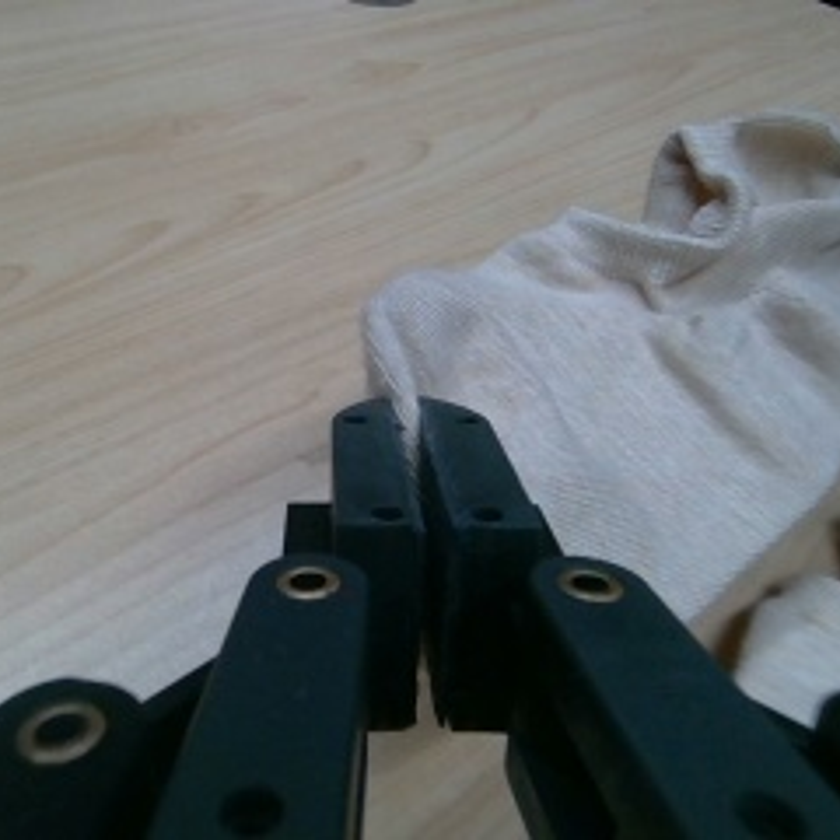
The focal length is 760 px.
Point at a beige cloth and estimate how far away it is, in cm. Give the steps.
Location: (680, 348)
Opposite edges: (567, 214), (826, 484)
Apparent span = sqrt((826 - 567)**2 + (484 - 214)**2) = 374 px
Actual span ~ 7.7 cm
Depth = focal length * actual span / apparent span = 760 * 7.7 / 374 = 15.6 cm
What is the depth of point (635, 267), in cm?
16.7
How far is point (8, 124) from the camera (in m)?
0.299
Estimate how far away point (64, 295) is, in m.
0.232
